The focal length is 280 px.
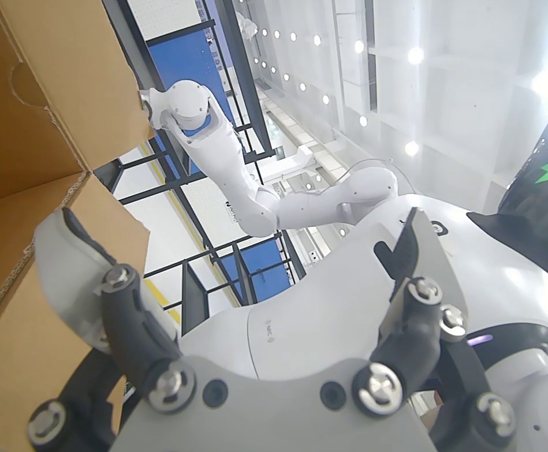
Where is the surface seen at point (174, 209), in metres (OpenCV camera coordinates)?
(-1.159, -0.188, 3.221)

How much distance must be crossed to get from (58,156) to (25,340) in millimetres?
245

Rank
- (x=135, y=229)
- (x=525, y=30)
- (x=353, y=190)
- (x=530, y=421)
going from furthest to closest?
(x=525, y=30) → (x=353, y=190) → (x=135, y=229) → (x=530, y=421)

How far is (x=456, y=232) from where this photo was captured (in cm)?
39.0

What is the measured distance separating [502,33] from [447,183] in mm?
2181

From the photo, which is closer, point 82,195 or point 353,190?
point 82,195

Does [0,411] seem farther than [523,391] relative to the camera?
No

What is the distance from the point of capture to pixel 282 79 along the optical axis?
22.759ft

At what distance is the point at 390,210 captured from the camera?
18.12 inches

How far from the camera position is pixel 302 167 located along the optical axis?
628.7cm

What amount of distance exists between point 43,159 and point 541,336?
65.6cm

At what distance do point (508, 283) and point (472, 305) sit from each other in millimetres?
66

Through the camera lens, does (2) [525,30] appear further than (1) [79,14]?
Yes

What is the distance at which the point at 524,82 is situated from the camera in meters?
2.86

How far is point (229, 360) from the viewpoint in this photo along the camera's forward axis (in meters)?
0.47

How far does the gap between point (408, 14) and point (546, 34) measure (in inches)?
73.89

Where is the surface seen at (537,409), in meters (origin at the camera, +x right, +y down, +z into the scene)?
(0.272, 0.191, 0.274)

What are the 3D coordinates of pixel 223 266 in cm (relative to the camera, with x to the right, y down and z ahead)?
(-68.1, 54.4, 382.2)

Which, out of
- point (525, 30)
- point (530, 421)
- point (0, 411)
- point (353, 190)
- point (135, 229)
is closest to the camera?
point (0, 411)

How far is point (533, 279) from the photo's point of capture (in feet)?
1.20

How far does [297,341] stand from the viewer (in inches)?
17.49

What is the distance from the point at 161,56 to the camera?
2.46 meters

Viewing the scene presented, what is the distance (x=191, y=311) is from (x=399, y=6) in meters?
4.92
